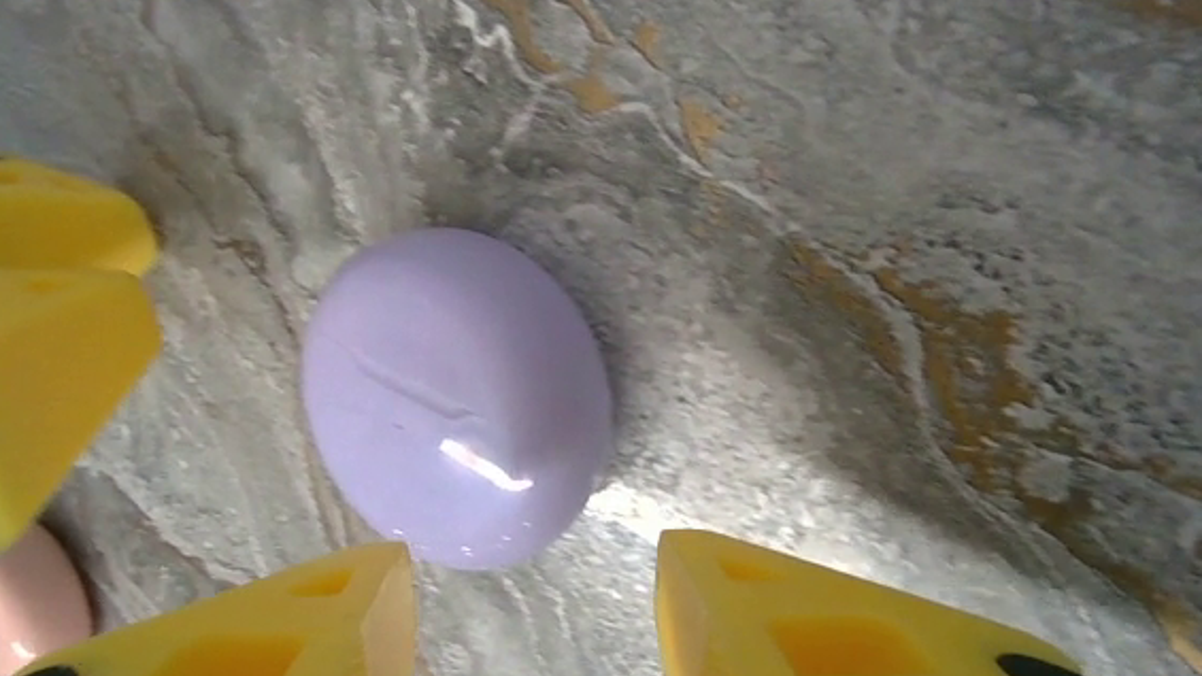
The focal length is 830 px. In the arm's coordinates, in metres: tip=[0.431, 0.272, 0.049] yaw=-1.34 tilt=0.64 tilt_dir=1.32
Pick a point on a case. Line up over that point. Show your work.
Case: at (458, 392)
Where the gripper would land: (605, 511)
Error right in the image ~ -0.015 m
Error up in the image ~ 0.016 m
Image right, in the arm's axes = (cos(yaw), sin(yaw)) = (cos(-1.34), sin(-1.34)) = (0.229, -0.973)
Image up, in the arm's axes = (-sin(yaw), cos(yaw)) = (0.973, 0.229)
Move = error right * image right + error up * image up = -0.015 * (0.229, -0.973) + 0.016 * (0.973, 0.229) = (0.012, 0.018) m
Target = tip + move = (0.431, 0.272) + (0.012, 0.018) = (0.443, 0.290) m
Length of the move = sqrt(0.012**2 + 0.018**2) = 0.022 m
Lined up to begin with (within 0.02 m)? 0.022 >= 0.02, so no
